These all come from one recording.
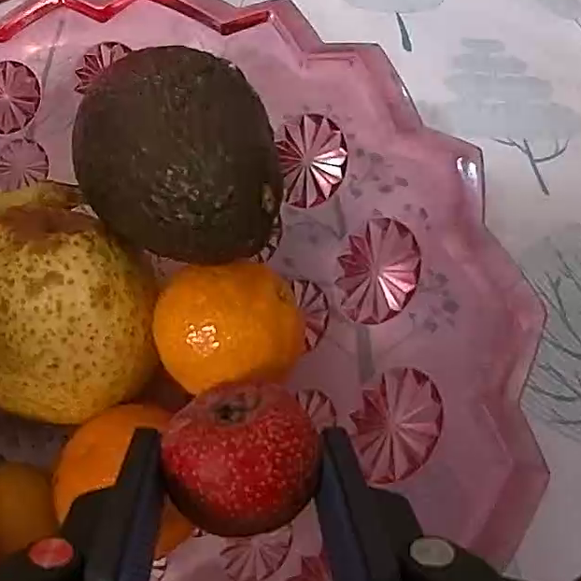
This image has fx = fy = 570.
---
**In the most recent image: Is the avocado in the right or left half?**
Left.

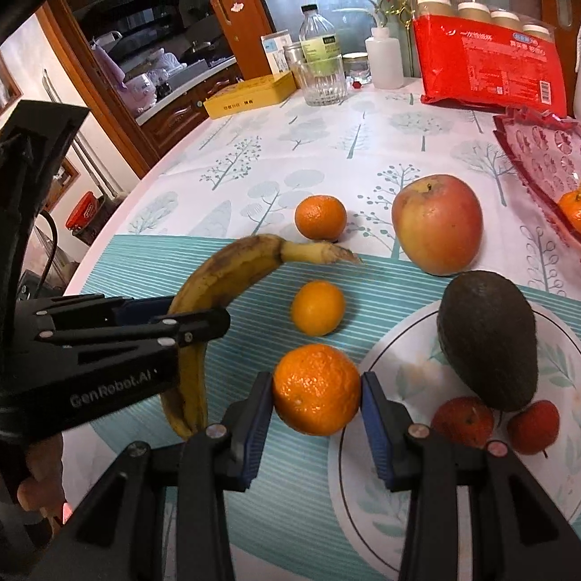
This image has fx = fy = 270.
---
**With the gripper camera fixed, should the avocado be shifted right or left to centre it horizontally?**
Left.

